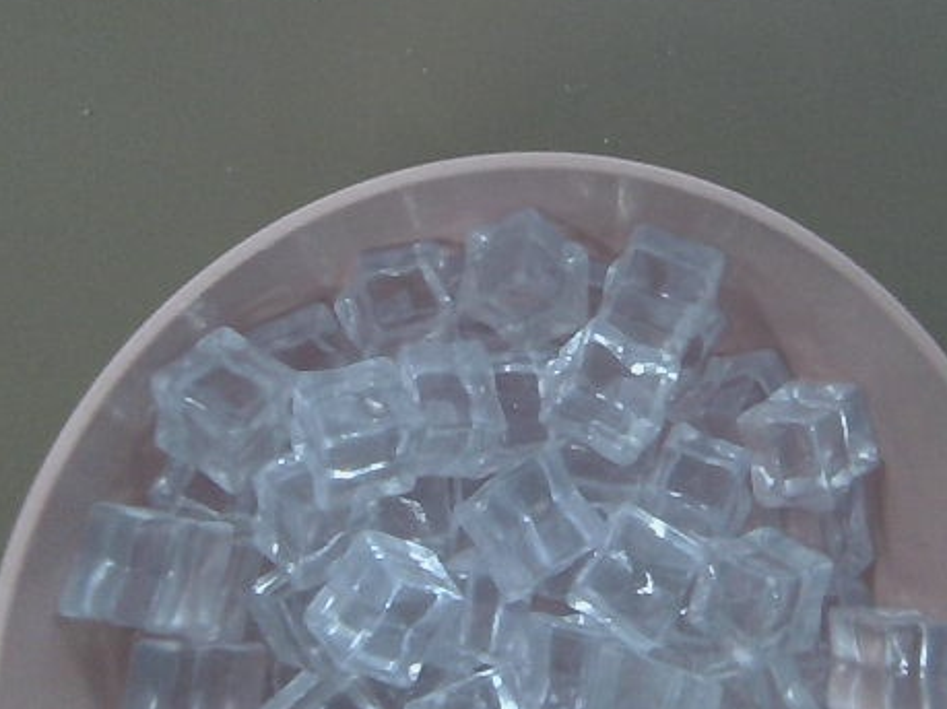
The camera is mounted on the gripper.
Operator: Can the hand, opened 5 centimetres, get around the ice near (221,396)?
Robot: yes
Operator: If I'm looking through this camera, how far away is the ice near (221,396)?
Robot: roughly 7.9 inches
